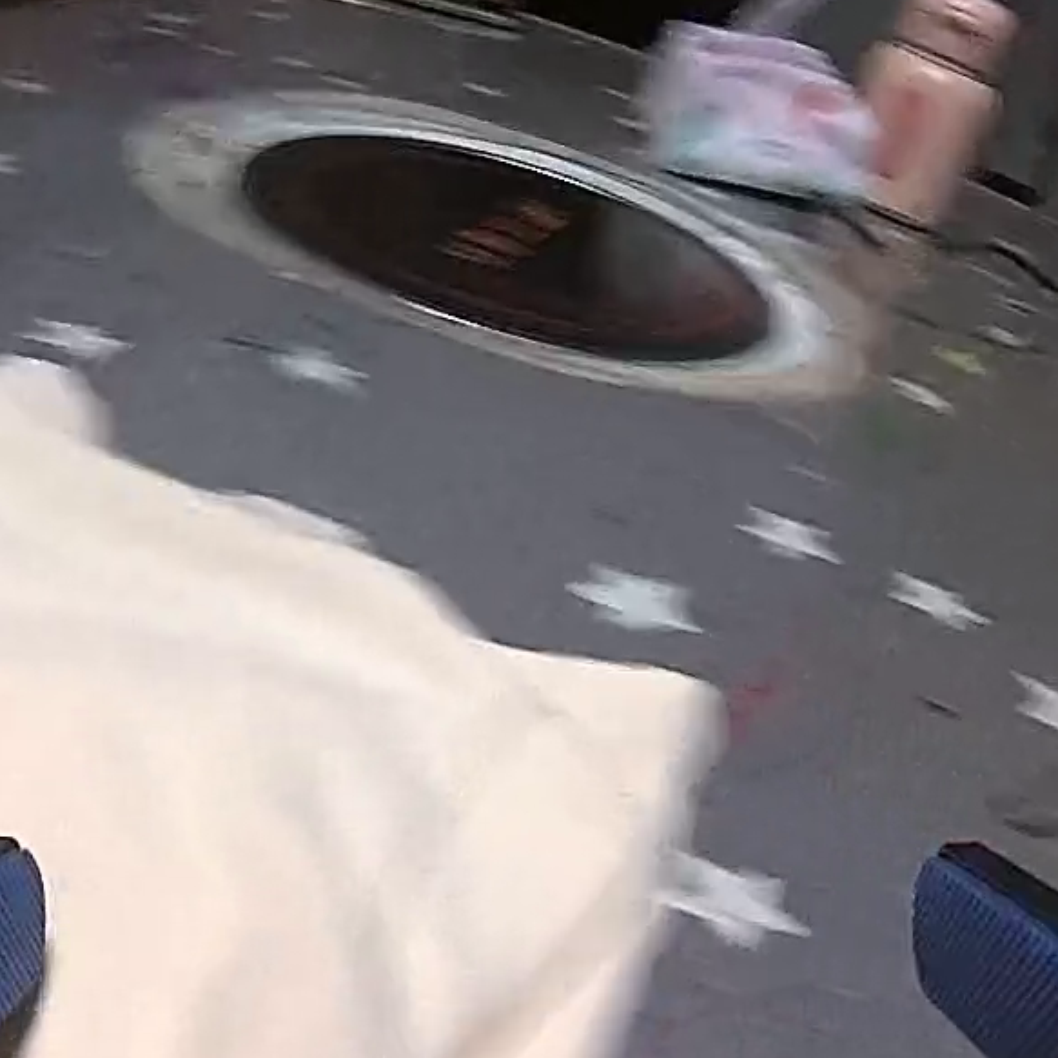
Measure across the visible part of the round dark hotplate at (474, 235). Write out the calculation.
Physical size ≈ 22.5 cm
Endpoints: (248, 165), (770, 327)
Apparent size = sqrt((770 - 248)^2 + (327 - 165)^2) = 547 px
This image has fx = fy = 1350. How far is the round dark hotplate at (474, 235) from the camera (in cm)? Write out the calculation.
Distance = focal length * physical size / apparent size = 1350 * 22.5 / 547 = 55.5 cm
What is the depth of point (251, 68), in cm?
67.4
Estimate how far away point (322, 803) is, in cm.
19.6
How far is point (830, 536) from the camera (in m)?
0.382
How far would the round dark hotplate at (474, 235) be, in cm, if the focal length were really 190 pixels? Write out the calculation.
Distance = focal length * physical size / apparent size = 190 * 22.5 / 547 = 7.8 cm
